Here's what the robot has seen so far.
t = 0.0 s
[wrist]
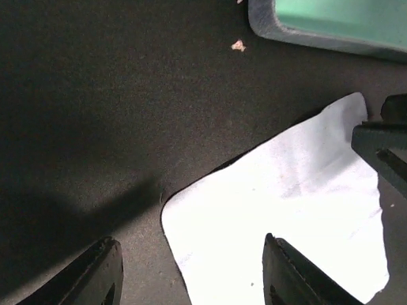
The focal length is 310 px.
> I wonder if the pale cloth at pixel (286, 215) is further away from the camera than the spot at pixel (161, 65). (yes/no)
yes
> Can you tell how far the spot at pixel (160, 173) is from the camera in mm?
116 mm
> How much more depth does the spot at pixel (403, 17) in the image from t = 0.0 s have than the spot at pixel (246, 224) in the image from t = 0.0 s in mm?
41 mm
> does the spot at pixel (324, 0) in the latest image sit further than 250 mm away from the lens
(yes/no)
no
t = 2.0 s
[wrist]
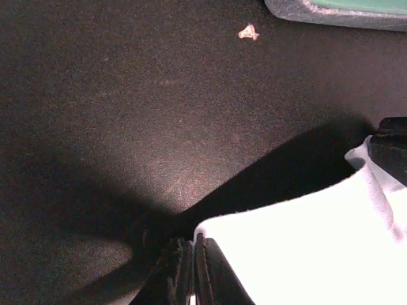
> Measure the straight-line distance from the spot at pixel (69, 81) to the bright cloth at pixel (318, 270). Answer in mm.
115 mm
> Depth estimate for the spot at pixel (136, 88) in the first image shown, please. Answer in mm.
106 mm
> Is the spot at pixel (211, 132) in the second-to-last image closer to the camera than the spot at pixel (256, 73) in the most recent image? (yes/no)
no
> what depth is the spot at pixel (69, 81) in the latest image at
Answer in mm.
72 mm
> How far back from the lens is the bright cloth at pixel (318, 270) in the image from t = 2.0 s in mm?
127 mm
